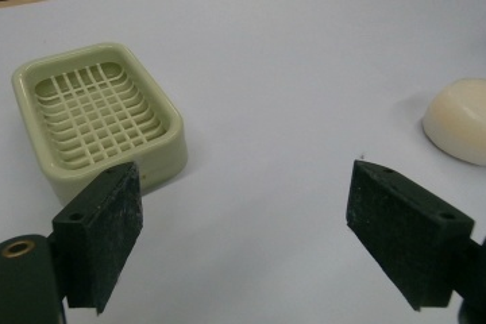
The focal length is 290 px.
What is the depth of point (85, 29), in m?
0.30
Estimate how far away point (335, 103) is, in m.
0.25
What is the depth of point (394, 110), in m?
0.25
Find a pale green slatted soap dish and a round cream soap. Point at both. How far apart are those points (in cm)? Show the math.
Pale green slatted soap dish: pixel (101, 118), depth ≈ 20.2 cm
Round cream soap: pixel (462, 118), depth ≈ 20.0 cm
Difference across the image ≈ 24.9 cm
Depth difference = 20.2 − 20.0 = 0.2 cm
Straight-line distance = √(difference across the image² + depth difference²) = √(24.9² + 0.2²) = 24.9 cm
